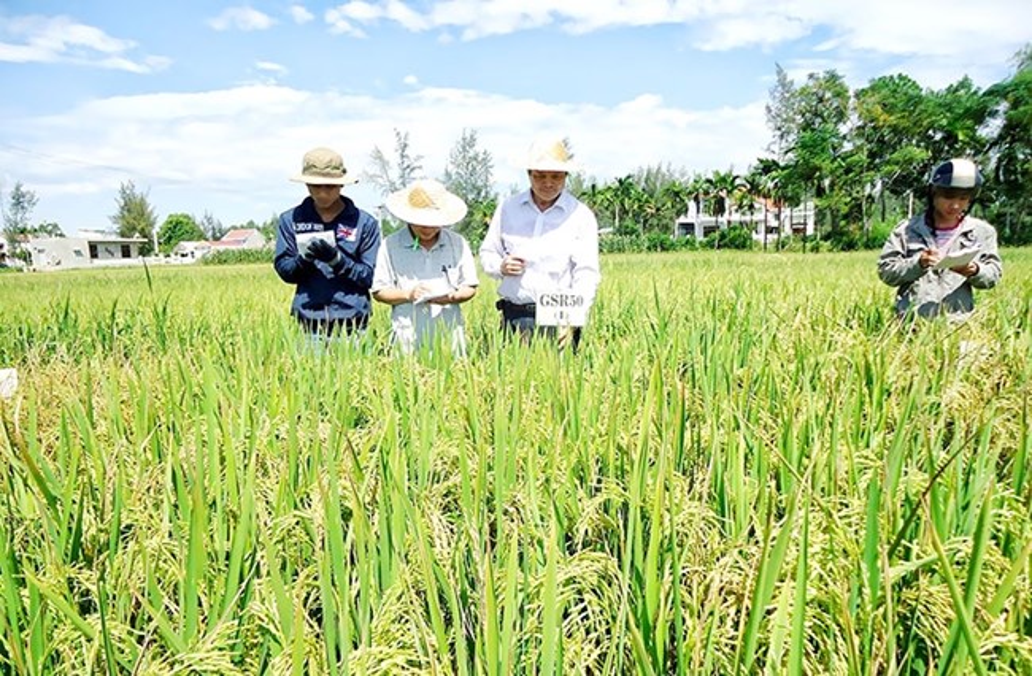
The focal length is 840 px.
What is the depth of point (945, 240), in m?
3.962
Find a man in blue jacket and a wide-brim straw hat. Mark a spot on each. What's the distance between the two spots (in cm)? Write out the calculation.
Man in blue jacket: at (327, 249), depth ≈ 393.1 cm
Wide-brim straw hat: at (426, 205), depth ≈ 393.4 cm
Offset in the image plane ≈ 50.7 cm
Depth offset = 393.4 - 393.1 = 0.3 cm
Total distance = √(offset in the image plane² + depth offset²) = √(50.7² + 0.3²) = 50.7 cm
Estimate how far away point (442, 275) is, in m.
4.060
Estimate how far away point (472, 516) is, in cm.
204.3
